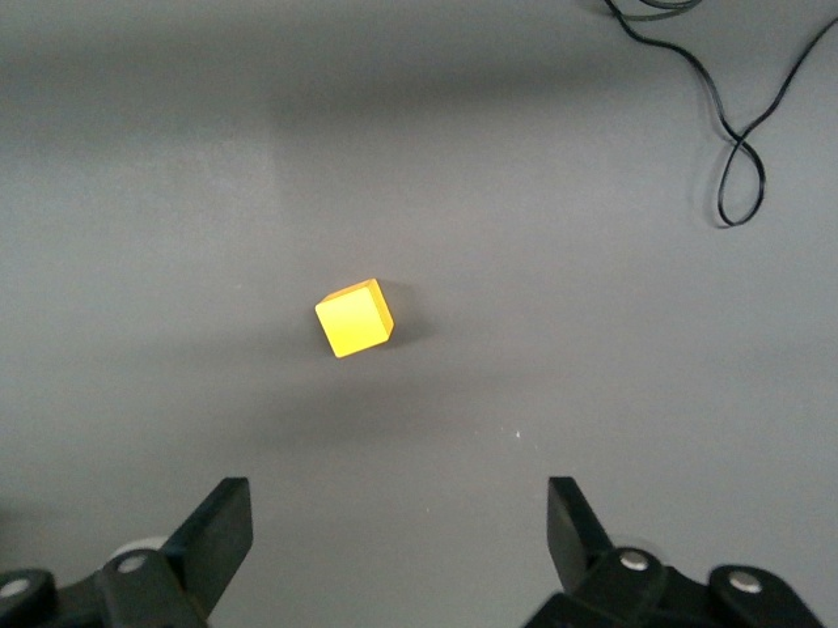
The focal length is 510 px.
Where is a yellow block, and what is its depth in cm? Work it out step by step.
Location: (354, 314)
Opposite edges: (325, 330), (387, 306)
Size in the image = sqrt((387 - 325)**2 + (330 - 306)**2) = 66 px
Physical size ~ 5.9 cm
Distance from the camera = focal length * physical size / size in the image = 510 * 5.9 / 66 = 45.6 cm
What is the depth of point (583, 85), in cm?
43.2
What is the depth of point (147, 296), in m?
0.494
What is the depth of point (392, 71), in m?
0.438
